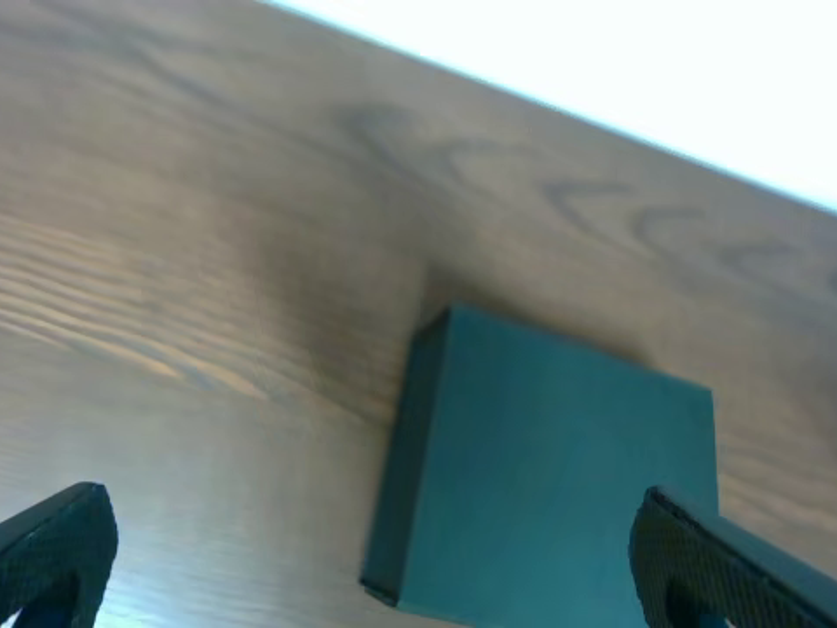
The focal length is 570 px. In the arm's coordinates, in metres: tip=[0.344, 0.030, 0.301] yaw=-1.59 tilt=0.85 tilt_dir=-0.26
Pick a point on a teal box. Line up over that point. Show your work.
Teal box: at (544, 428)
Where the gripper would land: (244, 523)
Gap right in the image: about 0.172 m
Gap up in the image: about 0.057 m
Image right, in the arm's axes = (cos(yaw), sin(yaw)) = (cos(-1.59), sin(-1.59)) = (-0.019, -1.000)
Image up, in the arm's axes = (-sin(yaw), cos(yaw)) = (1.000, -0.019)
Move = gap right * image right + gap up * image up = 0.172 * (-0.019, -1.000) + 0.057 * (1.000, -0.019) = (0.054, -0.173) m
Target = tip + move = (0.344, 0.030) + (0.054, -0.173) = (0.398, -0.143) m
Distance to move = sqrt(0.054^2 + (-0.173)^2) = 0.181 m
Already lined up (within 0.02 m)? 0.181 >= 0.02, so no
